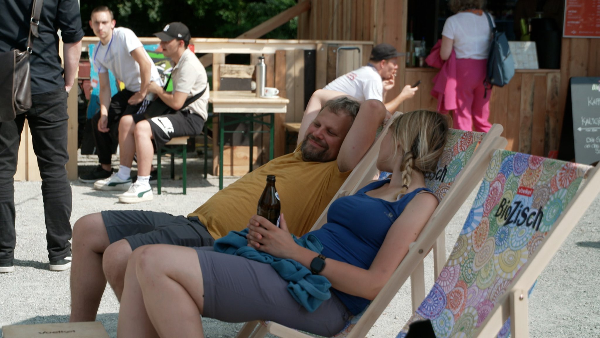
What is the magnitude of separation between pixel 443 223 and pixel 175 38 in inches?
169

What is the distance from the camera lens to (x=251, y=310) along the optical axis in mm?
2006

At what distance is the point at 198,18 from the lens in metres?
13.8

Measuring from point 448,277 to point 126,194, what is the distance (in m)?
4.00

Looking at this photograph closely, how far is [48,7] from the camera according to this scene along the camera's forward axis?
350cm

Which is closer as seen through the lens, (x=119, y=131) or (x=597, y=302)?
(x=597, y=302)

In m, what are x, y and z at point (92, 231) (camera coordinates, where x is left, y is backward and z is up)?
(0.83, -2.55, -0.25)

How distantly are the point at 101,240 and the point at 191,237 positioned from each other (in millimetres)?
352

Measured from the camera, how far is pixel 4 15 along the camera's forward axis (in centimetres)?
344

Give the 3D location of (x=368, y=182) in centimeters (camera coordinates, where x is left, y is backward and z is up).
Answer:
(-31, -288, -6)

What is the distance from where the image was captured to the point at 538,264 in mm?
1770

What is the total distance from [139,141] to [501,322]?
4507 millimetres

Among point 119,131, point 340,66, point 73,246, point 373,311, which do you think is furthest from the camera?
point 340,66

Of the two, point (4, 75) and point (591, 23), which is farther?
point (591, 23)

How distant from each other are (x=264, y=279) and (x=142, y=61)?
435cm

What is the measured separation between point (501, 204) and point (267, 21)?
6.93 metres

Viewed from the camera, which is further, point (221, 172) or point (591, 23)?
point (591, 23)

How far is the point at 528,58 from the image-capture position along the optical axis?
302 inches

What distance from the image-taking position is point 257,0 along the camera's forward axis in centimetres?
1412

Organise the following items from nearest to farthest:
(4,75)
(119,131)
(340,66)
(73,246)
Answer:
(73,246), (4,75), (119,131), (340,66)

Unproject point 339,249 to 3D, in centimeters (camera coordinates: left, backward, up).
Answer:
(-14, -226, -28)

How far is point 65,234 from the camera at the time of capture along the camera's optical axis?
3.79 metres

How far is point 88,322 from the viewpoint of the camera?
218cm
